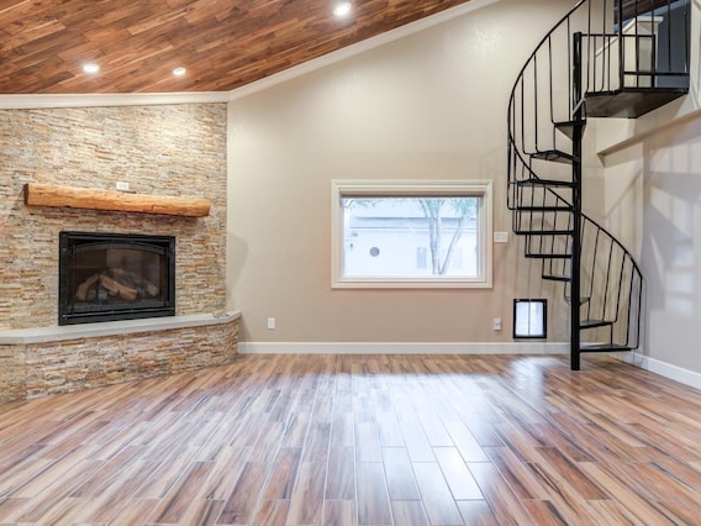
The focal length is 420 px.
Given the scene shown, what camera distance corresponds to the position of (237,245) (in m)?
5.01

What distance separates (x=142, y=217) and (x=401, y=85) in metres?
3.37

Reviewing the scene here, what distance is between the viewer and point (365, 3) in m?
4.23

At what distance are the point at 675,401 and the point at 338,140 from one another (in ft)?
13.5

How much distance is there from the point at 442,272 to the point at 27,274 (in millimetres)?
4393

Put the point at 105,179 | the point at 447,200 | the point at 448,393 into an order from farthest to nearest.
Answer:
the point at 447,200
the point at 105,179
the point at 448,393

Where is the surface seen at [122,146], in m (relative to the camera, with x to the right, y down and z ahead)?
(-2.44, -1.25, 4.41)

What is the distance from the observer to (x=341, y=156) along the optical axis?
16.5ft

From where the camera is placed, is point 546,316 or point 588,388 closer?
point 588,388

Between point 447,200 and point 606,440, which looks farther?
point 447,200

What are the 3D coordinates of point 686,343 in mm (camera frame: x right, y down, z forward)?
(3079, 740, 3869)

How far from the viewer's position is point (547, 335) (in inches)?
199

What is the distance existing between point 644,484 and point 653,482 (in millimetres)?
65

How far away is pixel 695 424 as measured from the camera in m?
2.90

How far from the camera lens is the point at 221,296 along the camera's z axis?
16.3ft

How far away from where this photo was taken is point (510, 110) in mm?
5000

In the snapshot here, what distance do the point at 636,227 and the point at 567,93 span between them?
1.81m

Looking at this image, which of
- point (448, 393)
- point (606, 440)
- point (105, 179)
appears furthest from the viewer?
point (105, 179)

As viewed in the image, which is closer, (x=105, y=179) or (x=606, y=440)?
(x=606, y=440)

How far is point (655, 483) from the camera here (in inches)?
83.3

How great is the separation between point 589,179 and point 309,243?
3485mm

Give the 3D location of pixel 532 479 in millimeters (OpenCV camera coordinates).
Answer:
(921, 1097, 2124)

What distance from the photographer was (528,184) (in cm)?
442
